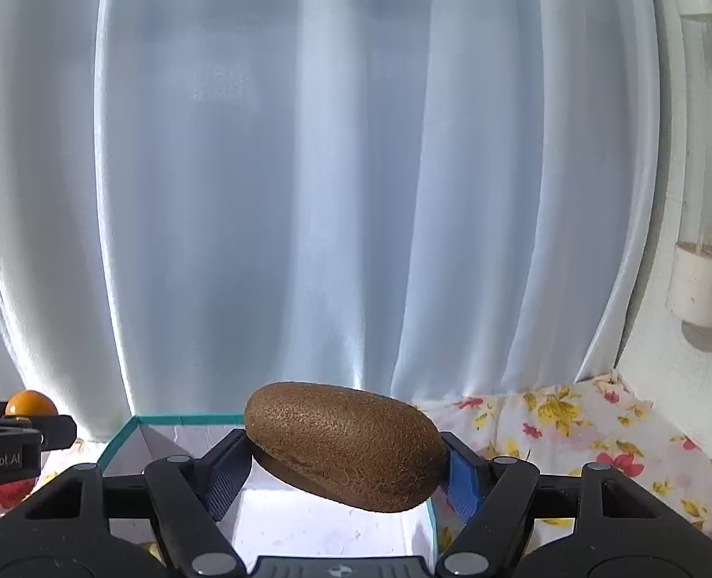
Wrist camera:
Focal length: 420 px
Query: Locate the floral cloth with one point.
Result: <593, 437>
Query: For this image, is the camera closer to the point at <97, 424> or not, when compared with the orange fruit at <30, 402>?
Result: No
Query: Find the brown kiwi and give the pixel.
Result: <346, 444>
